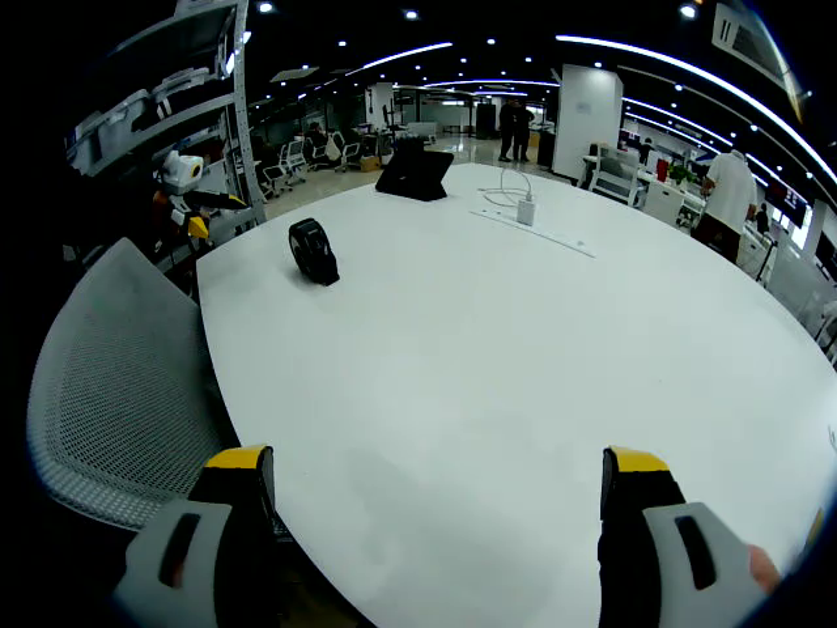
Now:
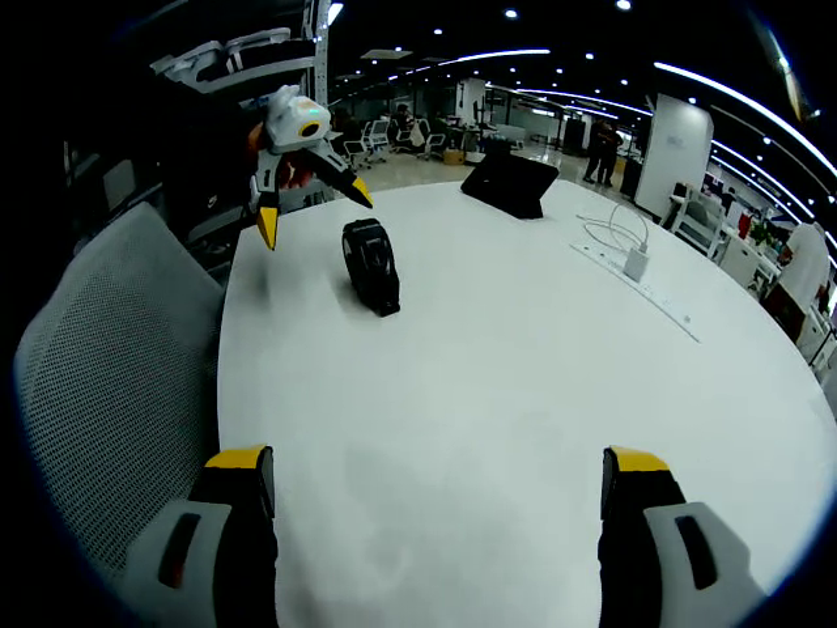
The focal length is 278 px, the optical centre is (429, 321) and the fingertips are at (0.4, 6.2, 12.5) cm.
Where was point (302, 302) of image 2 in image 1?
[265, 293]
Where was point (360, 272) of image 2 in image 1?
[306, 258]
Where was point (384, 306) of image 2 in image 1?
[328, 278]
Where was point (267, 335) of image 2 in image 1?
[242, 333]
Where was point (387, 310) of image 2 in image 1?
[330, 280]
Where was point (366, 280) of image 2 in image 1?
[312, 262]
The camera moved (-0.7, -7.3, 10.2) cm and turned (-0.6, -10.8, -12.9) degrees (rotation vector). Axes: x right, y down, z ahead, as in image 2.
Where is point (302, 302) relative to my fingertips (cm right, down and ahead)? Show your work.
In image 1: (265, 293)
Lens distortion: too large to triangulate
Depth ≈ 32.0 cm
Right of the camera ≈ -15.7 cm
Down from the camera ≈ -2.3 cm
Offset = (right, down, depth) − fingertips = (-15.7, -2.3, 32.0) − (0.4, 6.2, 12.5) = (-16.1, -8.5, 19.5) cm
Between the fingers? no
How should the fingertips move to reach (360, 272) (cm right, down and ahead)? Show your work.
In image 1: (306, 258)
Lens distortion: too large to triangulate
Depth ≈ 28.2 cm
Right of the camera ≈ -7.2 cm
Down from the camera ≈ -5.1 cm
Offset = (right, down, depth) − fingertips = (-7.2, -5.1, 28.2) − (0.4, 6.2, 12.5) = (-7.6, -11.3, 15.7) cm
Between the fingers? no
